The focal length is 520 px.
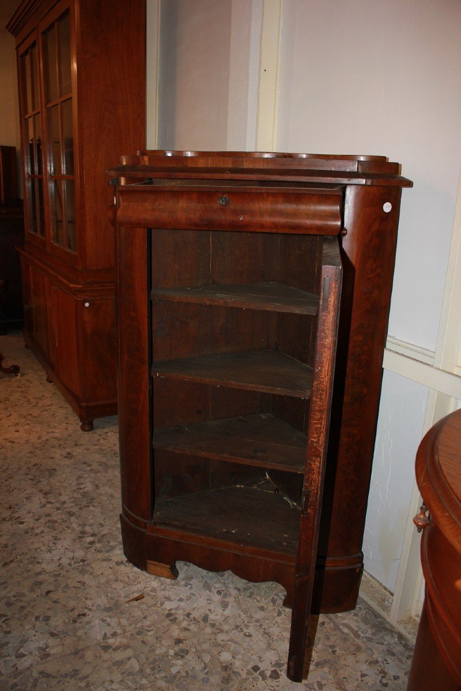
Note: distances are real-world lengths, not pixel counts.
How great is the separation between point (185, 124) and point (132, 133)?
1.14 feet

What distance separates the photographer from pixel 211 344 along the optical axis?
1865 millimetres

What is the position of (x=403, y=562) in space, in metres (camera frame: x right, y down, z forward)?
(0.52, 0.66, 1.59)

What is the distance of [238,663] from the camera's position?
1493 millimetres

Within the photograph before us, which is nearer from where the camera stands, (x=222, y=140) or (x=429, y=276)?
(x=429, y=276)

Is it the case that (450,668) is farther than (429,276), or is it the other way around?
(429,276)

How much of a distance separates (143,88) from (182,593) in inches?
91.5

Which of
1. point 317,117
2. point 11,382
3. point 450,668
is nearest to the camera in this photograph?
point 450,668

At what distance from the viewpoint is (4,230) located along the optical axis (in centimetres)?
441

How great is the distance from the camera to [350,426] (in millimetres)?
1548

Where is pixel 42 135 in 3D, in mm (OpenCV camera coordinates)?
(-1119, -1256, 3129)

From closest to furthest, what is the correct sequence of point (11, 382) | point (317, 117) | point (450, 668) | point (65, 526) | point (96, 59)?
point (450, 668) → point (317, 117) → point (65, 526) → point (96, 59) → point (11, 382)

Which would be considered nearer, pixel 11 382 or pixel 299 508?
pixel 299 508

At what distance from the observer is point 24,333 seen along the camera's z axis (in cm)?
426

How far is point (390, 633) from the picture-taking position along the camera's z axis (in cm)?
162

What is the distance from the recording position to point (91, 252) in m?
2.71

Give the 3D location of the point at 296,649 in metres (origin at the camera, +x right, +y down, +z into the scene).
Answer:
(0.16, 0.76, 1.31)

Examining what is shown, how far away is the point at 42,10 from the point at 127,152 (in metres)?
1.01

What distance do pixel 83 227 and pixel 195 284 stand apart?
1154 mm

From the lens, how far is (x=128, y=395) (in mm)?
1712

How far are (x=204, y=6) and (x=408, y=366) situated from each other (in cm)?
179

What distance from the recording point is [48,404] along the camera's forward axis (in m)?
3.27

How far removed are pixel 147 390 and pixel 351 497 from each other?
72 centimetres
